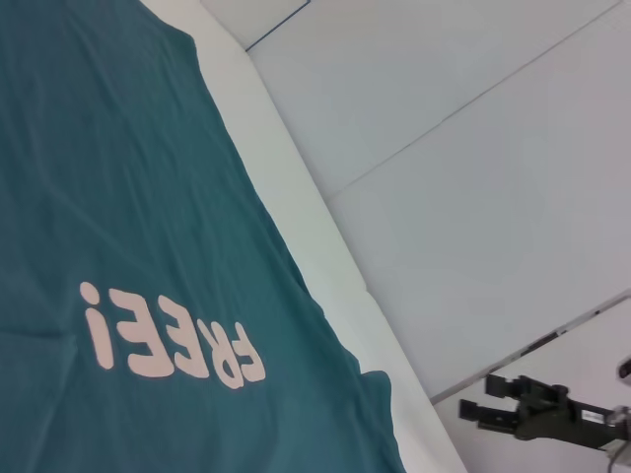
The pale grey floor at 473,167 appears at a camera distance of 98 cm.
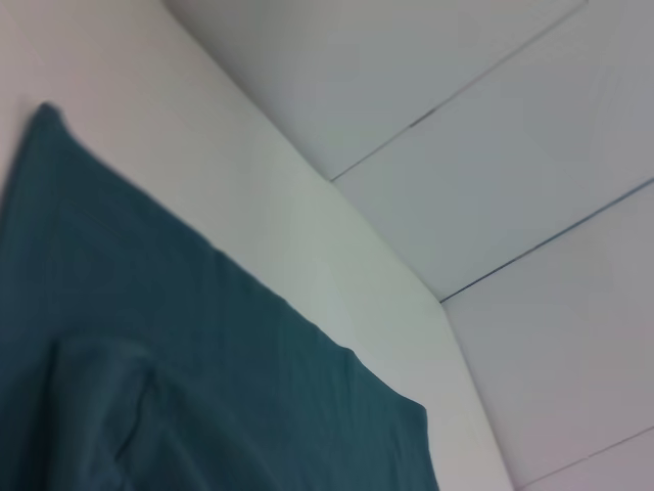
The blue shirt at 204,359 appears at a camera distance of 43 cm.
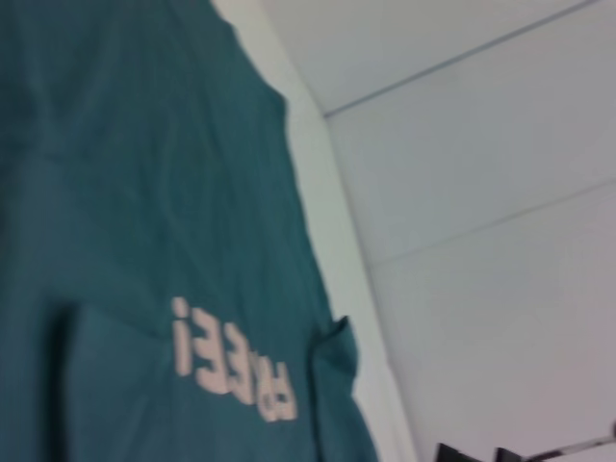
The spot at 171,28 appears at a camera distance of 54 cm.
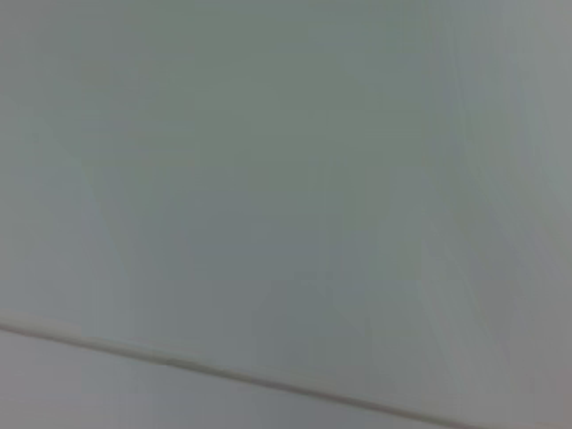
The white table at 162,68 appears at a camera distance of 44 cm.
